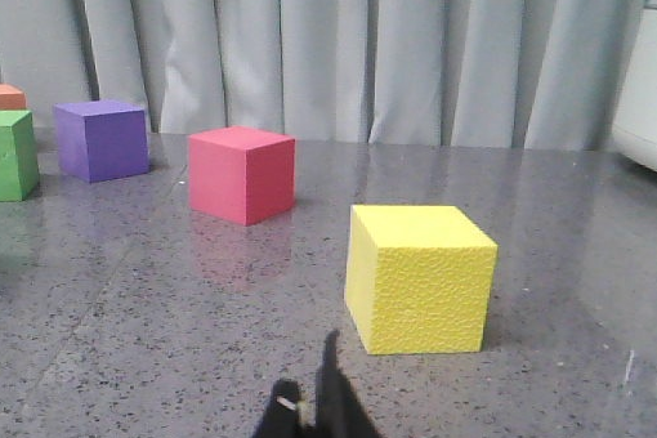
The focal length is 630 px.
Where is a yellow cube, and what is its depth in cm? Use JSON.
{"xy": [421, 262], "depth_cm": 30.2}
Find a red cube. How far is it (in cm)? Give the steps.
Location: (241, 168)
Edge pixels: (190, 175), (293, 175)
Span in pixels = 293 - 190 = 103 px
Real span: about 8.2 cm
Distance = focal length * real span / span in pixels = 630 * 8.2 / 103 = 50.2 cm
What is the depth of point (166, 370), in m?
0.301
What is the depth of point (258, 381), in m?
0.295
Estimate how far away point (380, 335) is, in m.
0.316
